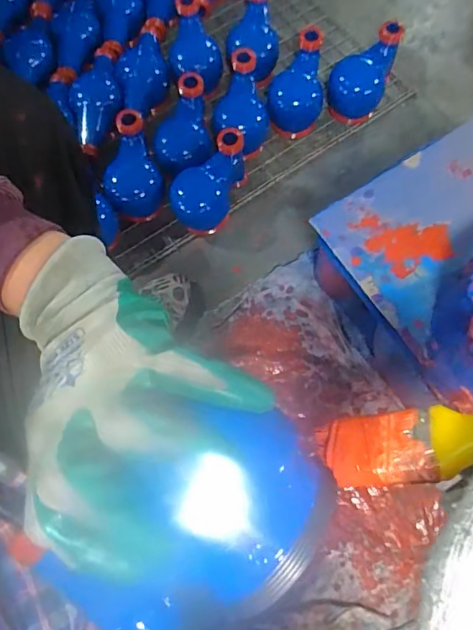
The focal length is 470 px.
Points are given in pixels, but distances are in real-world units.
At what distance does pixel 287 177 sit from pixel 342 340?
309 mm

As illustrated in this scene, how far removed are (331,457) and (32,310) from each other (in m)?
0.18

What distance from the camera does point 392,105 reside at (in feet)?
2.76

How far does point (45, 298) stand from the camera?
253mm

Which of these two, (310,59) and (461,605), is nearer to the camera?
(461,605)

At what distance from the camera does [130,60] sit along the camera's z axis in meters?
0.80

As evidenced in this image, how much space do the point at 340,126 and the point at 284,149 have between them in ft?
0.37

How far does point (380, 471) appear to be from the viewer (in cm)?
22.1

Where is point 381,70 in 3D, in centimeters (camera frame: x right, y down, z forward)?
(24.1, -40.8, 78.0)

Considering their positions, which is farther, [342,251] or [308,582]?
[308,582]

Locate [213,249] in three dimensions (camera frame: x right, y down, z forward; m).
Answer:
(-0.038, -0.111, 0.794)

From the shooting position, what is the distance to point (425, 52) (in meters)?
0.87

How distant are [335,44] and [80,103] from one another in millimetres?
485

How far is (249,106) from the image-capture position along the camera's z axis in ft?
2.59

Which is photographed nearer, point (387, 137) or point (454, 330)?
point (454, 330)

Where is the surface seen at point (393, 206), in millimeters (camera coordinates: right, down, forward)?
(171, -118, 512)

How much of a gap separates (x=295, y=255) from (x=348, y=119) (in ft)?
0.92

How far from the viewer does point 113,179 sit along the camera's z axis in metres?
0.74

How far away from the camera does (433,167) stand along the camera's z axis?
516 mm

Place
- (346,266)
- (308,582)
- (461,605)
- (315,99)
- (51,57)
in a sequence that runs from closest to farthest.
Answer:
(461,605) < (346,266) < (308,582) < (315,99) < (51,57)

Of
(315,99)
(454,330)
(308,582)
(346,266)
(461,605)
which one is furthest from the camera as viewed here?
(315,99)

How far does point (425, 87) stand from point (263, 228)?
0.40m

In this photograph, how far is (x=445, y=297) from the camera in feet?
1.53
